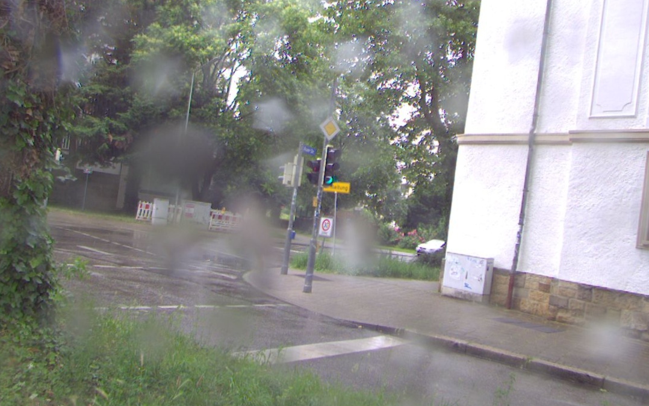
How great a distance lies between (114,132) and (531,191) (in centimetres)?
2476

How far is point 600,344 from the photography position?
33.6 ft

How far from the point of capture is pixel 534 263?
43.7ft

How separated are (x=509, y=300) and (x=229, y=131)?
24795mm

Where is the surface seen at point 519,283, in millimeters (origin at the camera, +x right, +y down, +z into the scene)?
(4391, 1748, 13408)

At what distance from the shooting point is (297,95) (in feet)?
117

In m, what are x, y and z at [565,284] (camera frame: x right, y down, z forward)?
(5.00, 1.62, 12.38)

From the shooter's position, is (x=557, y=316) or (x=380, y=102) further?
(x=380, y=102)

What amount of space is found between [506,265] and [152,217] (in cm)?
2262

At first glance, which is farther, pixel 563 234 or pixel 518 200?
pixel 518 200

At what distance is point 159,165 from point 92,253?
22063mm

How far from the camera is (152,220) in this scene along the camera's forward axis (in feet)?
105

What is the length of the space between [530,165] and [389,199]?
173 ft

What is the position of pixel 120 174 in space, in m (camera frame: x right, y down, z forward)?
(-16.16, -2.12, 46.72)

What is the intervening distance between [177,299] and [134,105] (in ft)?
82.6

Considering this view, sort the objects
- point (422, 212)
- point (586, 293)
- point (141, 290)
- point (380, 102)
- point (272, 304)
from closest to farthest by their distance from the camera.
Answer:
point (141, 290) → point (272, 304) → point (586, 293) → point (380, 102) → point (422, 212)

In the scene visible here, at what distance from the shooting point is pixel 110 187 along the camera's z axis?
158ft

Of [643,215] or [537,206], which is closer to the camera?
[643,215]

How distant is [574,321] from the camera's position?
480 inches

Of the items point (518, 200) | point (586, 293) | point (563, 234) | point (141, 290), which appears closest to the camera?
point (141, 290)

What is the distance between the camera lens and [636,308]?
11.4 m

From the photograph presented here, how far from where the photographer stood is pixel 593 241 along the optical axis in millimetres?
12173

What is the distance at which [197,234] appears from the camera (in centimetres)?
3135
